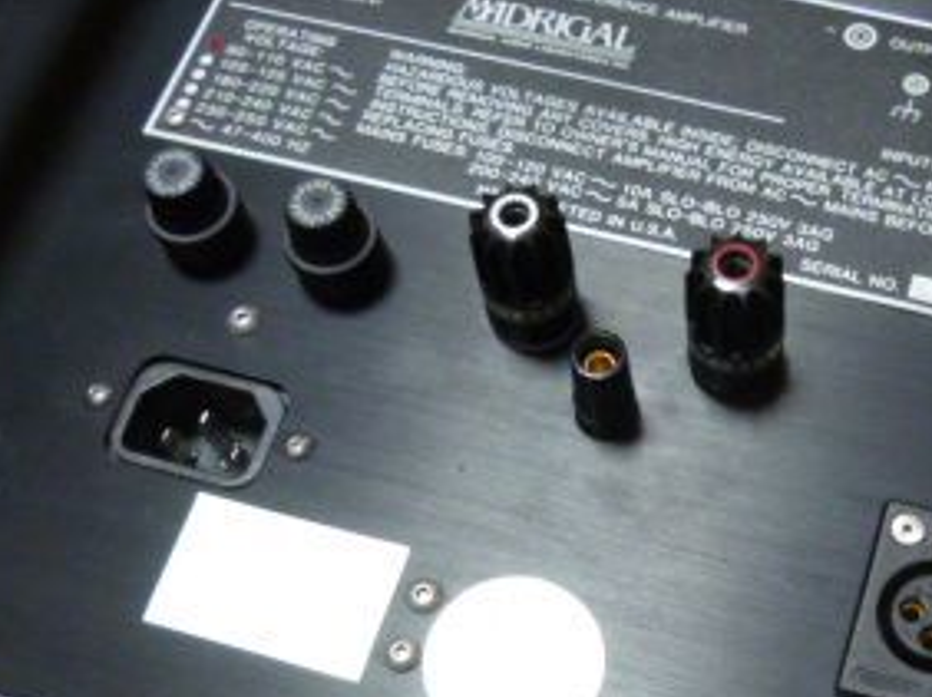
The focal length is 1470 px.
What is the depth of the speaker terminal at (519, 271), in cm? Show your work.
Edges: (509, 187), (542, 356)
Physical size ~ 3.0 cm
Apparent size = sqrt((542 - 509)**2 + (356 - 187)**2) = 172 px
Depth = focal length * physical size / apparent size = 1470 * 3.0 / 172 = 25.6 cm
